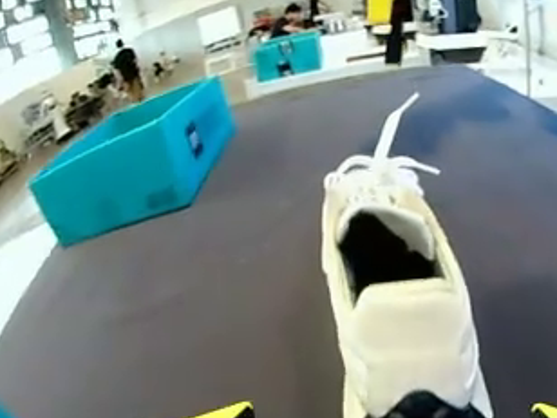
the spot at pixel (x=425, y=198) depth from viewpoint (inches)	16
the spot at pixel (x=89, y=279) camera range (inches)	20
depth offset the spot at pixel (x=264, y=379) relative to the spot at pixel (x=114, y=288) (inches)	-7
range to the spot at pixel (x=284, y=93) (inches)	43
